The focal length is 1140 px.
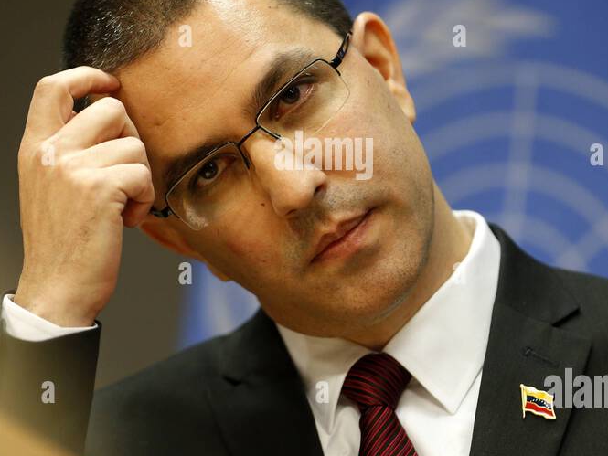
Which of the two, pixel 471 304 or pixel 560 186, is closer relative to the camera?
pixel 471 304

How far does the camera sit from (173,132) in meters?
1.99

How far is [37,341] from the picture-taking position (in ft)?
6.21

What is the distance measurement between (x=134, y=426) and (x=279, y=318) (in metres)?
0.38

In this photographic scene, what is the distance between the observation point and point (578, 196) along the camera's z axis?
103 inches

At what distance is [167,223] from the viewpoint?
214 centimetres

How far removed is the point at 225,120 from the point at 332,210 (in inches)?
9.5

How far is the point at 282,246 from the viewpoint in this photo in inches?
79.1

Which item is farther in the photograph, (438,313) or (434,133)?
(434,133)

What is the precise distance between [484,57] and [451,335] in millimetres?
855

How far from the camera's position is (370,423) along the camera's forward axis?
2.06 meters

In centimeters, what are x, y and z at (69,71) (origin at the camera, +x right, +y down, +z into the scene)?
(-41, -27, 200)

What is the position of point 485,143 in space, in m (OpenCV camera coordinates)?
(0.43, -0.20, 2.68)

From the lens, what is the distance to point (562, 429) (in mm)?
1981

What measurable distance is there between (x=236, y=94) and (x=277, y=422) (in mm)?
620

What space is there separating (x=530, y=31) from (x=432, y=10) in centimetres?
24

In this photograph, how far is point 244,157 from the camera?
1.98 meters

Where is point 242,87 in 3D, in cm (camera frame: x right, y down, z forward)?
(-11, -24, 196)

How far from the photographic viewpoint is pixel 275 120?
1985mm

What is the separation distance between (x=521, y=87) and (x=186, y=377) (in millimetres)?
1035

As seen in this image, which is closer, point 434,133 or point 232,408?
point 232,408
